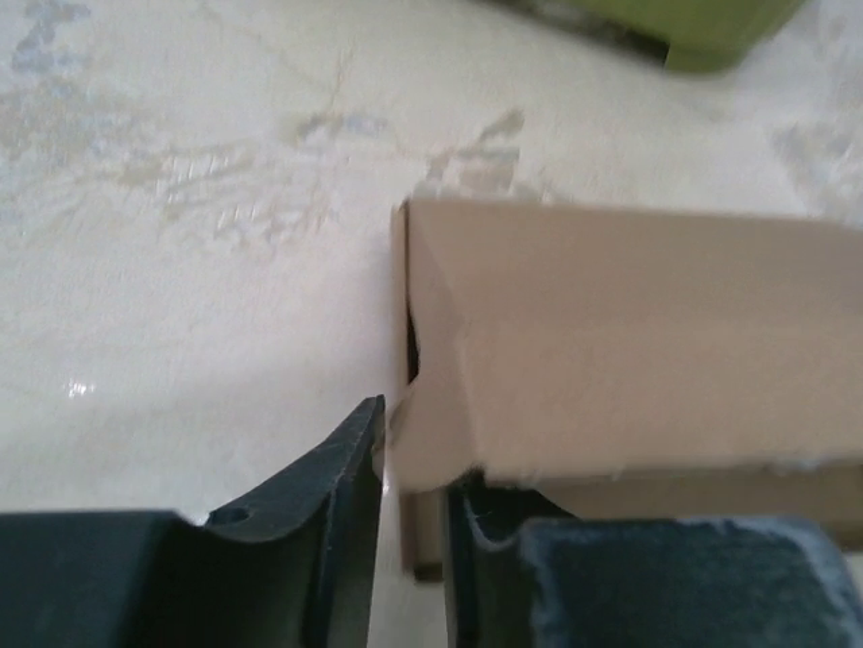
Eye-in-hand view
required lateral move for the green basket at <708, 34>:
right
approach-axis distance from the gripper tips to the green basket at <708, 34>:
223 mm
